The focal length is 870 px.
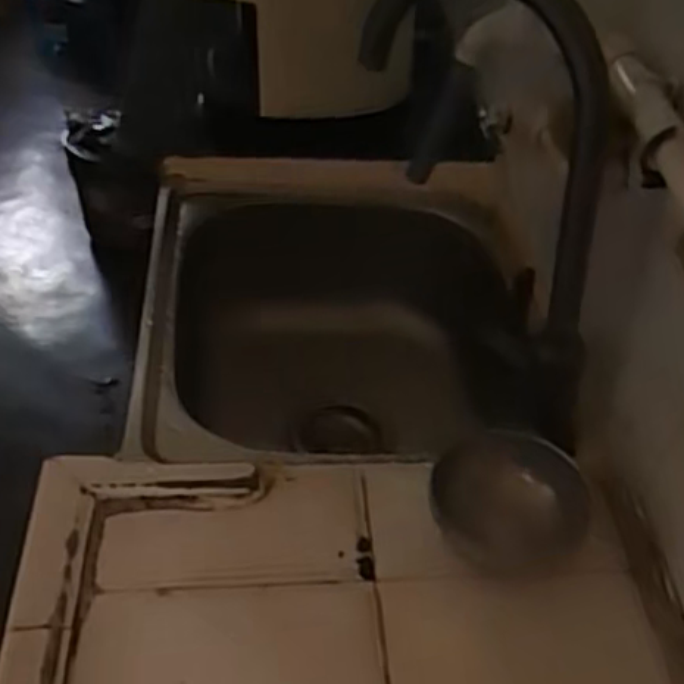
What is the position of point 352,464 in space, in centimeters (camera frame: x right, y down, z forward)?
(0.8, 9.3, 66.2)

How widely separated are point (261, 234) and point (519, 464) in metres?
0.47

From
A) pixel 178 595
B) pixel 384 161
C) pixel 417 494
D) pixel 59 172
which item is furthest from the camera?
pixel 59 172

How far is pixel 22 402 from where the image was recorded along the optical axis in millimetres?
1816

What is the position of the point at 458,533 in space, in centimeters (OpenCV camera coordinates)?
(8.1, 13.3, 59.5)

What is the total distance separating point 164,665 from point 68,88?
2293 millimetres

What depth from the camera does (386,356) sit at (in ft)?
3.24

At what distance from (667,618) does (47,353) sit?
1537 mm

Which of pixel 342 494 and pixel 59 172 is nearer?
pixel 342 494

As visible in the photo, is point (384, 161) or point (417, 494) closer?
point (417, 494)

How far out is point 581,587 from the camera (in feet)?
1.91

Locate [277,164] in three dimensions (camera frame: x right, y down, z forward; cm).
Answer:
(-6.8, -18.9, 94.9)

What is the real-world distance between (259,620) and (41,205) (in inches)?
69.74

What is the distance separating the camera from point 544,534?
1.904 feet

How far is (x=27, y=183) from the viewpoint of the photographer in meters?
2.13

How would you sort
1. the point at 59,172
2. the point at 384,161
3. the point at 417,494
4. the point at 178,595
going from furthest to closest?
the point at 59,172
the point at 384,161
the point at 417,494
the point at 178,595

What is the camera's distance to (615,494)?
0.64 metres

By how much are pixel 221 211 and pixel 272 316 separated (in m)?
0.13

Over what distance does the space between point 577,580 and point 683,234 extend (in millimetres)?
243

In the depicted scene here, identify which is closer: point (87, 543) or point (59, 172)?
point (87, 543)

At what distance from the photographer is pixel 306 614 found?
0.55m

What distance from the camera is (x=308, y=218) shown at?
3.174ft

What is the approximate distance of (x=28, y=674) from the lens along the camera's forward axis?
0.50 m
